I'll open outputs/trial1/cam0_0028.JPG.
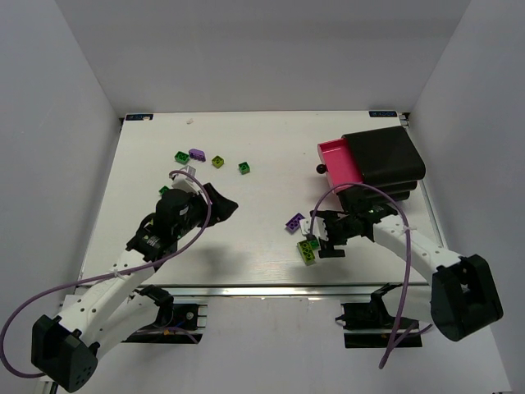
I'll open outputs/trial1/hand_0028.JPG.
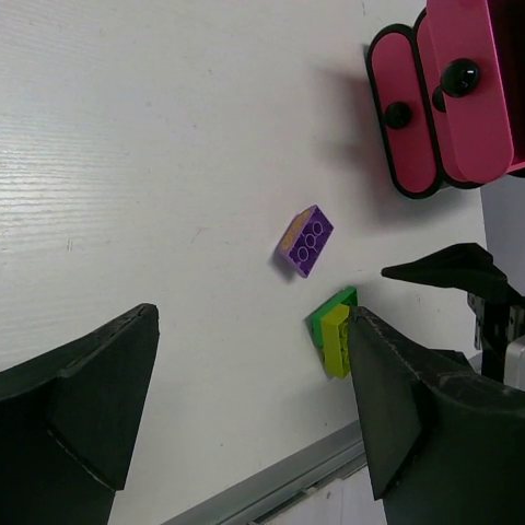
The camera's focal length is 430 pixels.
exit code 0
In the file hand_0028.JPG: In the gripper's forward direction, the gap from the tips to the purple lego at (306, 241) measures 7.2 inches.
